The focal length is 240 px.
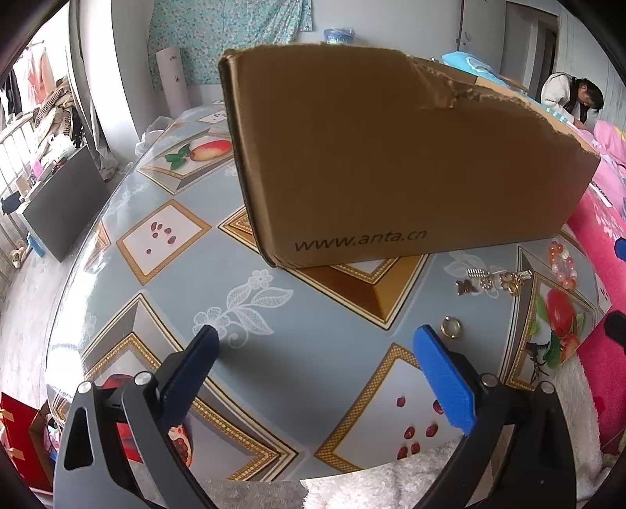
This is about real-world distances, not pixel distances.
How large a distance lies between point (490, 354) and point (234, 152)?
0.520 ft

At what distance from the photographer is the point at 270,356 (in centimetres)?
10.7

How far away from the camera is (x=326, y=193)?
0.316 ft

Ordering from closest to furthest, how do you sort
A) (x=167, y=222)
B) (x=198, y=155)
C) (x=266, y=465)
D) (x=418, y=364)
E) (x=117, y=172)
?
1. (x=266, y=465)
2. (x=418, y=364)
3. (x=167, y=222)
4. (x=198, y=155)
5. (x=117, y=172)

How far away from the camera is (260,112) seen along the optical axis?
6.5cm

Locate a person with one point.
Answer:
(571,98)

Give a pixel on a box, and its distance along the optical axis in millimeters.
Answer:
(391, 165), 87 millimeters

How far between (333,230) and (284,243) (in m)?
0.03

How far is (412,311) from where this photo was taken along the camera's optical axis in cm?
12.1

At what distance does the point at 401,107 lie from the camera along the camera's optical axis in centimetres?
6.6

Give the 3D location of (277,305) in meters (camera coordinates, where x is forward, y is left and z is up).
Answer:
(0.125, 0.018, -0.022)

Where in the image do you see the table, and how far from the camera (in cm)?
(164,313), 11.8 cm

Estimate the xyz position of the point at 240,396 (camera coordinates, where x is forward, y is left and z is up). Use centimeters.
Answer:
(9.5, 3.3, -6.1)

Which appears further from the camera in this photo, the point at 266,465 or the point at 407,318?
the point at 407,318

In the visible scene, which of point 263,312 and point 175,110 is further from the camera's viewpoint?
point 175,110

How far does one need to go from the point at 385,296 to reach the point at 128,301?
16.0cm

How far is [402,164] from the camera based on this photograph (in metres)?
0.09

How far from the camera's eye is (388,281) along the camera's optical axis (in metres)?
0.13

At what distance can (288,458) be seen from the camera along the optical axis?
7.8 cm

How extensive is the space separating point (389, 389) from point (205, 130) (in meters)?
0.38

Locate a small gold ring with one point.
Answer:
(451, 327)
